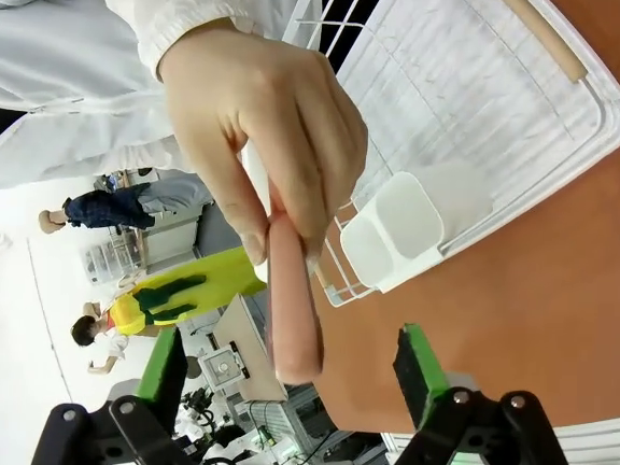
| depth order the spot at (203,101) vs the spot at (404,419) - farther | the spot at (404,419) |
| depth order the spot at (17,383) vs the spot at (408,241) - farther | the spot at (17,383) |
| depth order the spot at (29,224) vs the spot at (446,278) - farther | the spot at (29,224) |
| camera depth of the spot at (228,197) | 210 mm |
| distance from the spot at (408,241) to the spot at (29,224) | 5650 mm |
